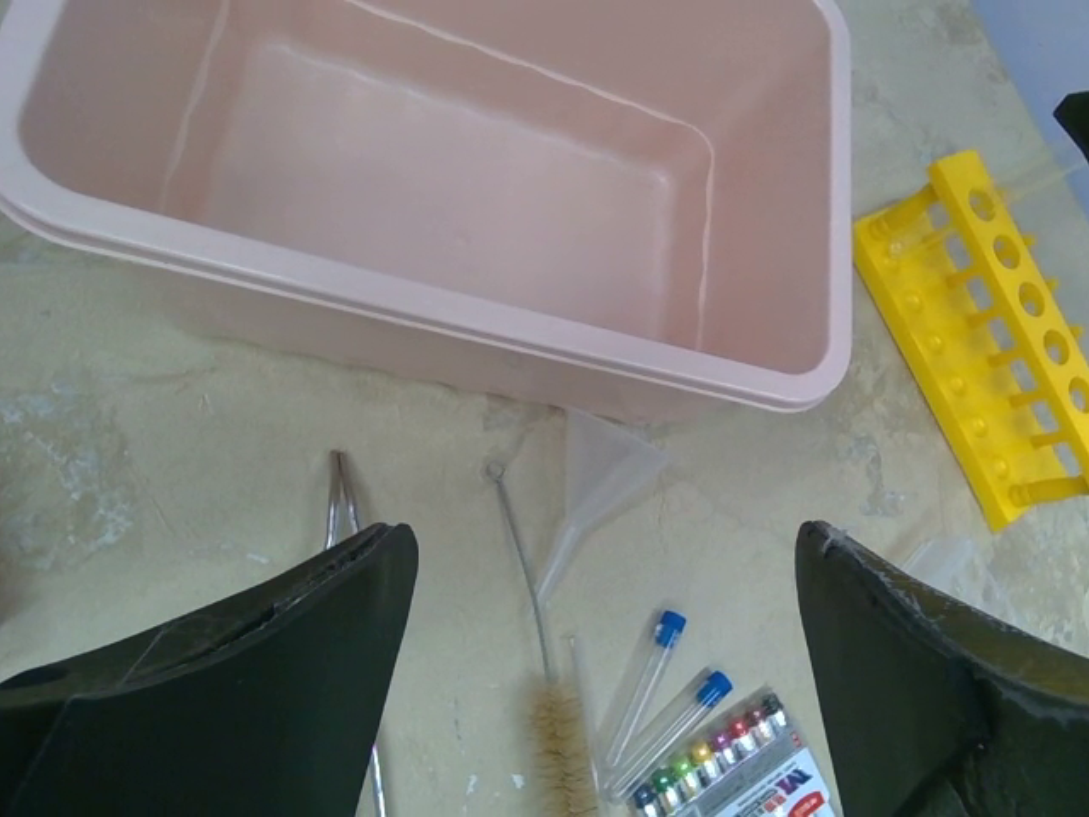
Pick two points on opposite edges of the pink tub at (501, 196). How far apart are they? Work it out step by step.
Real span ≈ 28.6 cm
Edge pixels: (4, 210), (848, 210)
Span in the image = 848 − 4 = 844 px
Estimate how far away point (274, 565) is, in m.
0.323
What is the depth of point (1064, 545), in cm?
52.1
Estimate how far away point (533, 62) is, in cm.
38.8
